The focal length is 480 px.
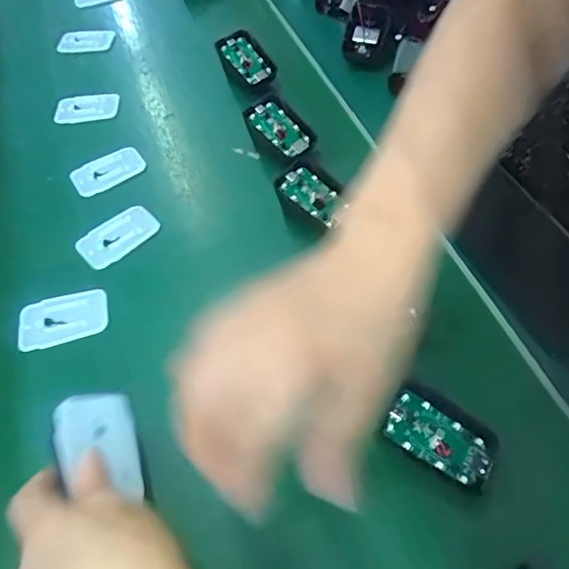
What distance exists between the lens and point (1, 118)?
20.59 inches

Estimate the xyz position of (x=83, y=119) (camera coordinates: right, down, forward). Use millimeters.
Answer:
(-221, -181, 530)

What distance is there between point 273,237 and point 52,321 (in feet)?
0.683

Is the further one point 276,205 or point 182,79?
point 182,79

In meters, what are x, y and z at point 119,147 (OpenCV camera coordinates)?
(-0.169, -0.140, 0.492)

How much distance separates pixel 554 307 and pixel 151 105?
44.2 centimetres

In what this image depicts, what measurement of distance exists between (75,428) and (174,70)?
431 millimetres

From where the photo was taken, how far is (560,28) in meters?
0.250

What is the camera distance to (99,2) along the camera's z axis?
25.89 inches

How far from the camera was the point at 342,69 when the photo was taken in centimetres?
52.1

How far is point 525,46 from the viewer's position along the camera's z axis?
9.75 inches

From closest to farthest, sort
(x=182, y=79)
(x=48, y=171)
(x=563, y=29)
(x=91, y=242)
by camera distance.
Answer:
(x=563, y=29) < (x=91, y=242) < (x=48, y=171) < (x=182, y=79)

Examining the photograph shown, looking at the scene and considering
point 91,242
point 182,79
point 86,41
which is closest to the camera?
point 91,242

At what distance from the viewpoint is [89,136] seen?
1.689 ft

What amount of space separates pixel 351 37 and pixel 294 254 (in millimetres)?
256

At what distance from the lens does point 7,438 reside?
0.447m

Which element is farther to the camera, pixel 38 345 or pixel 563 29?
pixel 38 345

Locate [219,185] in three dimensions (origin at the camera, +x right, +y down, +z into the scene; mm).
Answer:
(-63, -96, 464)

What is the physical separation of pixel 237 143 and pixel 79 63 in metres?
0.267

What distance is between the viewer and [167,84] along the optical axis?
551mm

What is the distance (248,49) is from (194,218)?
0.708ft

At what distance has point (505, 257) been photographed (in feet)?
1.084
